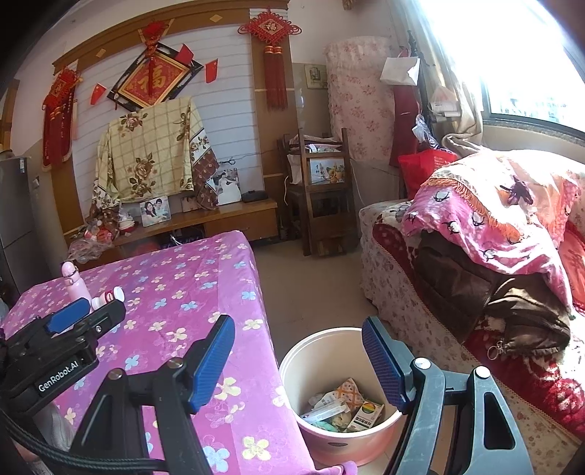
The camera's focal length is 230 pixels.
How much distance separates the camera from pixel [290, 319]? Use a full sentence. From where the picture was taken, pixel [290, 319] is about 107.4 cm away.
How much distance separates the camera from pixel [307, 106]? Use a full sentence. From where the picture was taken, pixel [307, 106] is about 166.6 cm away.
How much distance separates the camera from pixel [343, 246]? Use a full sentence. From where the picture was taken, pixel [343, 246] is about 162.9 cm away.
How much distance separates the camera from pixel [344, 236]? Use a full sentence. From where the picture was taken, pixel [344, 236] is about 161.2 cm away.
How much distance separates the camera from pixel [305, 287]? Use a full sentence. From where the picture was taken, pixel [305, 287] is about 130.8 cm away.
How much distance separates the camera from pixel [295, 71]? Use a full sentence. From where the picture was taken, pixel [295, 71] is about 150.1 cm away.
